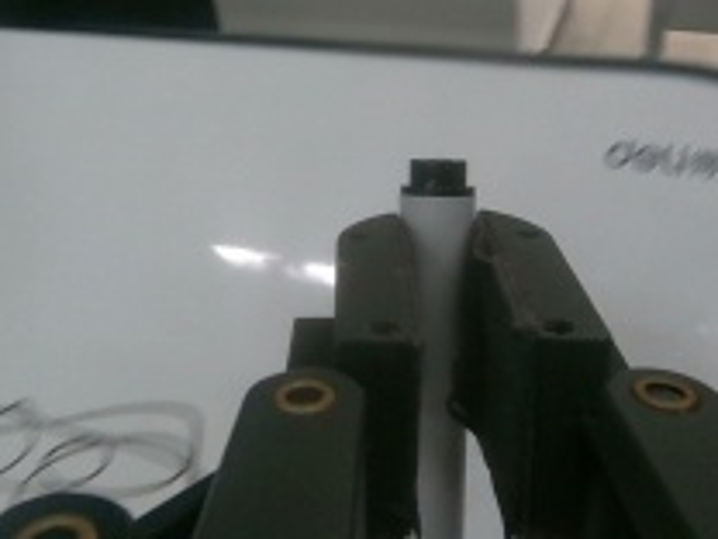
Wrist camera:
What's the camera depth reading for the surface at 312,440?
6.7 centimetres
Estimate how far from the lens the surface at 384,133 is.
19.1 centimetres
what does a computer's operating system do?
it manages the hardware and lets other programs run on it.
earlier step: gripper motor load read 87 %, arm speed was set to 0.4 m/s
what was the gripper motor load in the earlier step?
87 %
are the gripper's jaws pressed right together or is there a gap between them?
there's a gap between the jaws, with something in it.
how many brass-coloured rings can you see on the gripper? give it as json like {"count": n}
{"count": 3}
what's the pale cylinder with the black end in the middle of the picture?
it looks like a marker pen.
